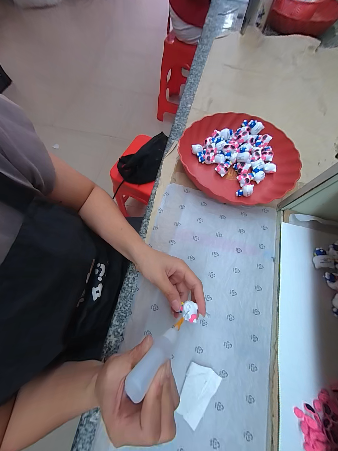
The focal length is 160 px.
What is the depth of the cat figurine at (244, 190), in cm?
32.8
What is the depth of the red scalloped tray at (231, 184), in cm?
34.6
